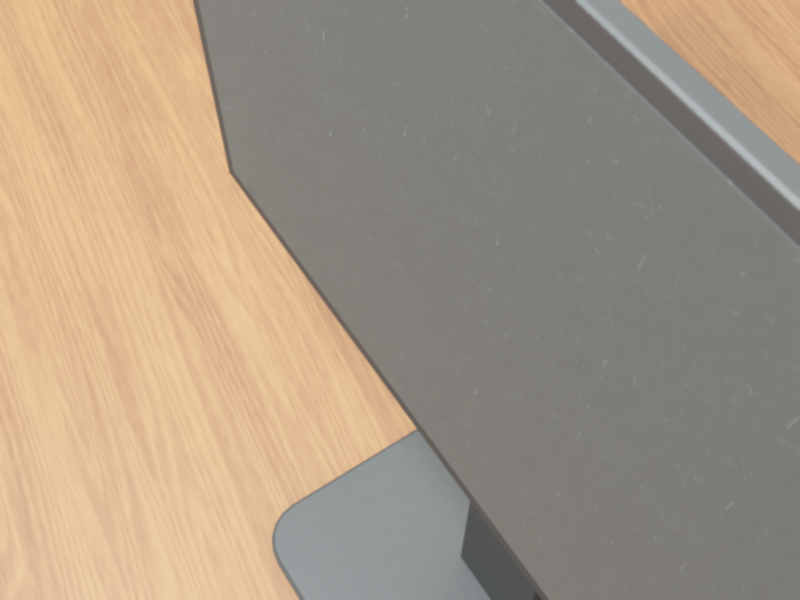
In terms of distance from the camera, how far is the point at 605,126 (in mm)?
242

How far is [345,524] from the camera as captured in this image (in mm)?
622

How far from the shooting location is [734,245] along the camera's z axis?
0.22m

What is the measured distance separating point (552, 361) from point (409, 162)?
83 millimetres

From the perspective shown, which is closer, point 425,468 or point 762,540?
point 762,540

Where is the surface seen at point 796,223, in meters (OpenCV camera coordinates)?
(0.076, -0.015, 0.202)

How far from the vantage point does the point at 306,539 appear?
2.026 feet

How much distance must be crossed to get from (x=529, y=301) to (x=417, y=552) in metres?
0.33

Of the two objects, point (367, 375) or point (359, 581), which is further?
point (367, 375)

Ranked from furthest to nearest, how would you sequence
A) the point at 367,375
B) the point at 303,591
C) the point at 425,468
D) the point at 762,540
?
the point at 367,375 → the point at 425,468 → the point at 303,591 → the point at 762,540

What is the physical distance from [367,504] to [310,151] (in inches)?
10.28

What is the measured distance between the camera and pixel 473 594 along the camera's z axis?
60.1cm

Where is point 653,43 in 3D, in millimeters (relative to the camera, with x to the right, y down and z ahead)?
(53, -54, 221)

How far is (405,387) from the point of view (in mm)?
498

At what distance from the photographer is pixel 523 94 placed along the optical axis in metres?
0.27

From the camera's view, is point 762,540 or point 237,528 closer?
point 762,540

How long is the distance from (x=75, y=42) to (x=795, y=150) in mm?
569

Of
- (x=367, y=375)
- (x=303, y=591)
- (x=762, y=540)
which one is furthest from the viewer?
(x=367, y=375)

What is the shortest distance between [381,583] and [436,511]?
0.05m

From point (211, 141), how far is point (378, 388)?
9.59 inches

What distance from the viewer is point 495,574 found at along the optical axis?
56.3cm

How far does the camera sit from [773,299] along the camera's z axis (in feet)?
0.72

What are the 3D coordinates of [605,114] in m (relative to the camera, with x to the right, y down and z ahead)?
(0.047, -0.042, 0.239)
